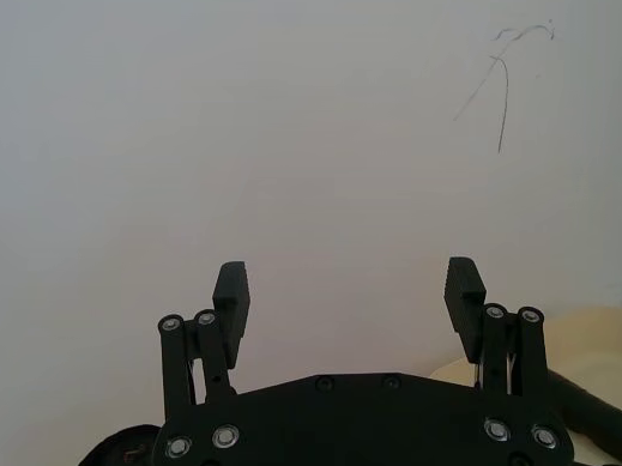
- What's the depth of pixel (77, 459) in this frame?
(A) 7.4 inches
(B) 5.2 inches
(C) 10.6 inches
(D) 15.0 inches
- (D) 15.0 inches
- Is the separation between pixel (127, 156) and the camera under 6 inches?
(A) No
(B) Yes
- (A) No
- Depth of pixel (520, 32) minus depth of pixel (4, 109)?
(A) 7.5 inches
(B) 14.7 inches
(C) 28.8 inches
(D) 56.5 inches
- (A) 7.5 inches
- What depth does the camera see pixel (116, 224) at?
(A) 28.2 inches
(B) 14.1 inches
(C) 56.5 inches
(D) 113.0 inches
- (B) 14.1 inches
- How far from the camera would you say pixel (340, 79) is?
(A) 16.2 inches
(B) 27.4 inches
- (A) 16.2 inches
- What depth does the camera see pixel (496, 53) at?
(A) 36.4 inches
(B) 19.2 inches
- (B) 19.2 inches
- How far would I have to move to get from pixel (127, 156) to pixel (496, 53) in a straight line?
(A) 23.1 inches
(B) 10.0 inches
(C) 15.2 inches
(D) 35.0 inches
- (C) 15.2 inches
